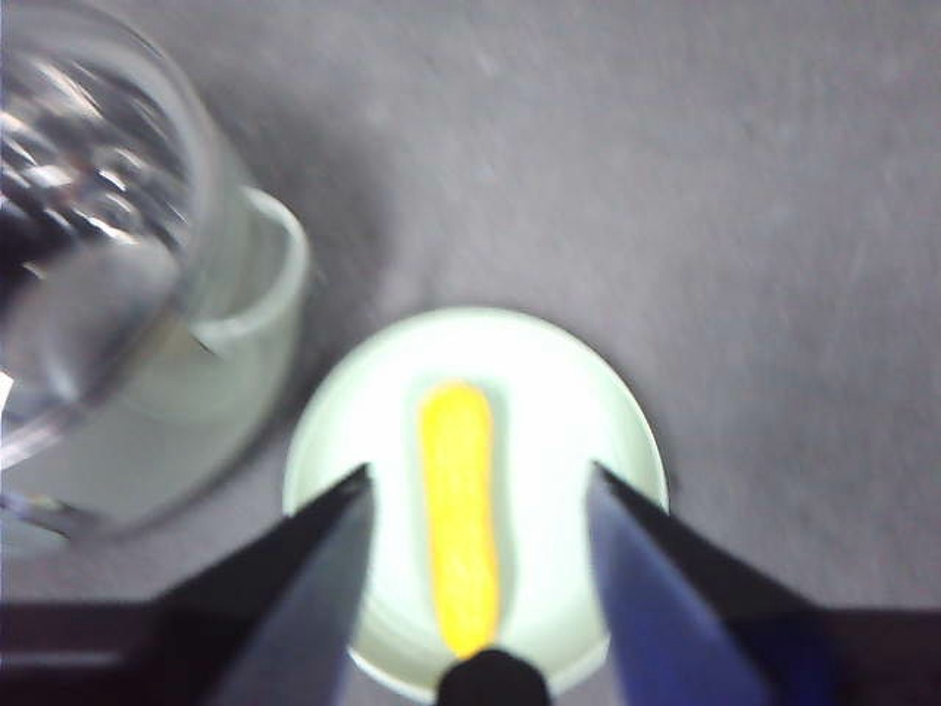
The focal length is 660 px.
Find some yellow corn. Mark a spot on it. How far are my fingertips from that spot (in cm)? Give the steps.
Where the fingertips would meet: pixel (481, 479), depth ≈ 13.4 cm
Yellow corn: pixel (456, 425), depth ≈ 34.8 cm
Ahead = object depth − fingertip depth = 34.8 − 13.4 = 21.4 cm
Right of the fingertips ≈ -1.4 cm
Down from the fingertips ≈ 1.4 cm
Straight-line distance = √(ahead² + right² + down²) = √(21.4² + (-1.4)² + 1.4²) = 21.5 cm
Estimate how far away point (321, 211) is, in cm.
45.0
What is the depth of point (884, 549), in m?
0.358
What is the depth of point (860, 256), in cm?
42.3
